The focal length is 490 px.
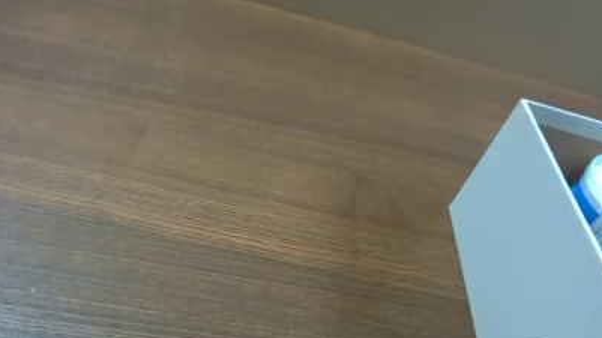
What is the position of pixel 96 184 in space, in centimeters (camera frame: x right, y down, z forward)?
(-13.1, 1.0, 30.8)

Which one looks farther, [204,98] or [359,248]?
[204,98]

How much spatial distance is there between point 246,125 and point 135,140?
0.091 metres

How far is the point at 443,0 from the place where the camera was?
1.913ft

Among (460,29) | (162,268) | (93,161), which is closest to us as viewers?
(162,268)

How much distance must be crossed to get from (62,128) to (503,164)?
0.300 meters

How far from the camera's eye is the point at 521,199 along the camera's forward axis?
28.8 centimetres

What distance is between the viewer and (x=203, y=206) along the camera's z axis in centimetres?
31.8

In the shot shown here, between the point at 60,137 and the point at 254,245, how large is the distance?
15.5 cm

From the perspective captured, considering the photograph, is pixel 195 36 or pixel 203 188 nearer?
pixel 203 188

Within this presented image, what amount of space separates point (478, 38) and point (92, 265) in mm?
524

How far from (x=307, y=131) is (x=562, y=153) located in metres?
0.191

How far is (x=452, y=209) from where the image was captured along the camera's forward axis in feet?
1.244

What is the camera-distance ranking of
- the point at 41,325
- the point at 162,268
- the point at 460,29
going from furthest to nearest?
1. the point at 460,29
2. the point at 162,268
3. the point at 41,325

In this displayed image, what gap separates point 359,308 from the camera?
0.289 metres

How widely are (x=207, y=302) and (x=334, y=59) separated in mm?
335

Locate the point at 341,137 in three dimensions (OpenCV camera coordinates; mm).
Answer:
(34, -26, 421)

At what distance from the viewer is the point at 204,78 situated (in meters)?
0.433

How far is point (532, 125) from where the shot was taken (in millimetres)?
300

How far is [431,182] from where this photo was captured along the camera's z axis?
0.406m

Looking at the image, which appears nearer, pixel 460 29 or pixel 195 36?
pixel 195 36

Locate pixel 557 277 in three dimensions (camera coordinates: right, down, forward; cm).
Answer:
(12.5, 5.3, 23.8)

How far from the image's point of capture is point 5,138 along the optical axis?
1.036 feet
